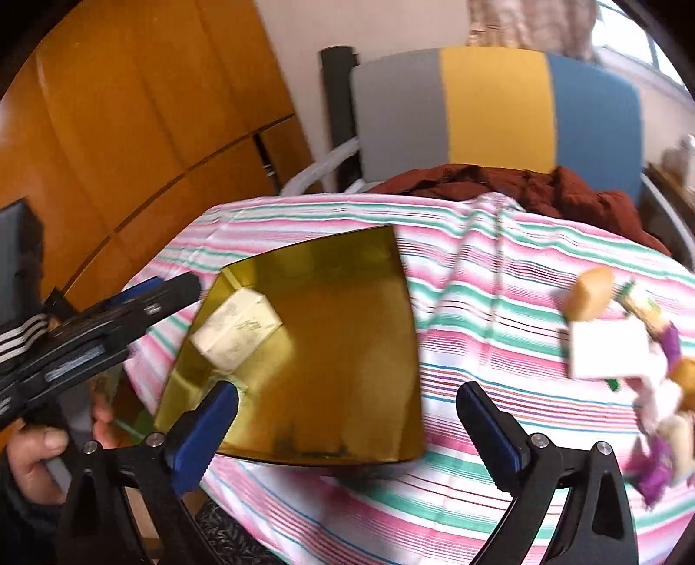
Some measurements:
(1) How much distance separates the camera from the gold tin tray seen at (348, 348)? No need to be exact. Use a full sentence.
Solution: Seen from the camera, the gold tin tray seen at (348, 348) lies at a depth of 0.29 meters.
(2) How much distance separates the camera from the striped cloth seen at (500, 313)? No need to be exact. Use a full sentence.
Solution: Seen from the camera, the striped cloth seen at (500, 313) lies at a depth of 0.26 meters.
(3) How much distance separates the camera from the point at (258, 86)? No need to be exact. Use a full sentence.
Solution: Seen from the camera, the point at (258, 86) lies at a depth of 0.96 meters.
(4) How much distance separates the camera from the point at (534, 461)? No need to be exact. Use a full sentence.
Solution: Seen from the camera, the point at (534, 461) lies at a depth of 0.06 meters.
